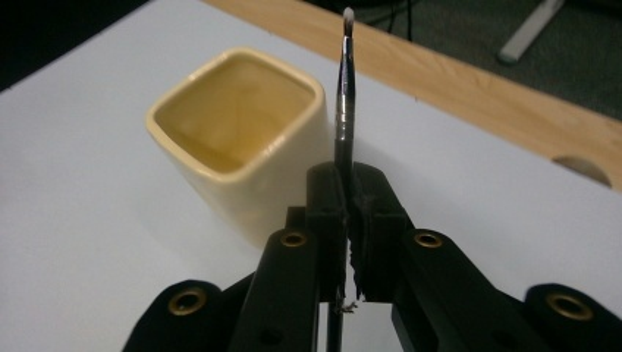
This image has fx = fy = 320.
nearer item, the brush at column 344, row 94 vs point column 269, row 85	The brush at column 344, row 94
nearer item, point column 225, row 109 vs point column 81, row 134	Point column 225, row 109
nearer item, point column 546, row 247 vs point column 411, row 314	Point column 411, row 314
nearer item, point column 87, row 135 vs point column 379, row 44	Point column 87, row 135
